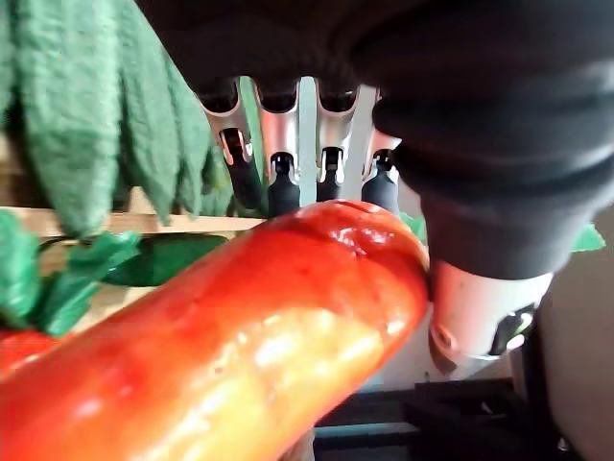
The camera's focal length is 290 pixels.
how much farther is the spot at pixel column 166, row 195 compared to the fat glossy orange carrot seen at column 239, row 355
Round it.
Answer:
Just about 15 centimeters.
Depth reading at the spot at pixel column 277, row 109? Round it.
Answer:
It's about 13 centimeters away.
Less than 10 centimeters between the lens and the spot at pixel column 476, row 164? Return a boolean.
Answer:
True
From the camera, how far is the spot at pixel column 229, row 147? Round it.
Answer:
The camera is 14 centimeters from the spot at pixel column 229, row 147.
How much deeper does the spot at pixel column 451, row 328 sit in the image than the spot at pixel column 312, row 44? Round it.
Answer:
Close to 2 centimeters.
